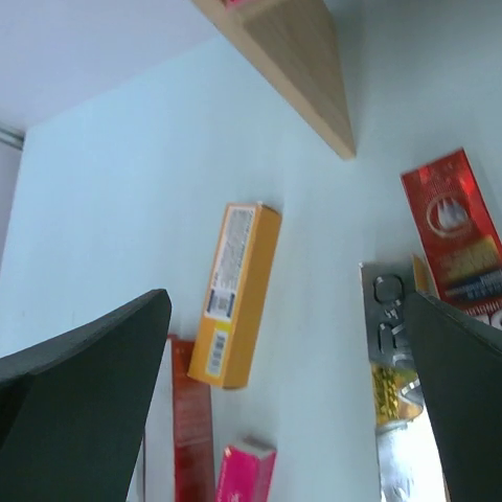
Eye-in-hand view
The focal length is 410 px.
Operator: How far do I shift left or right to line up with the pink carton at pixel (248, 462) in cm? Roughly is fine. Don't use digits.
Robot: Left four centimetres.
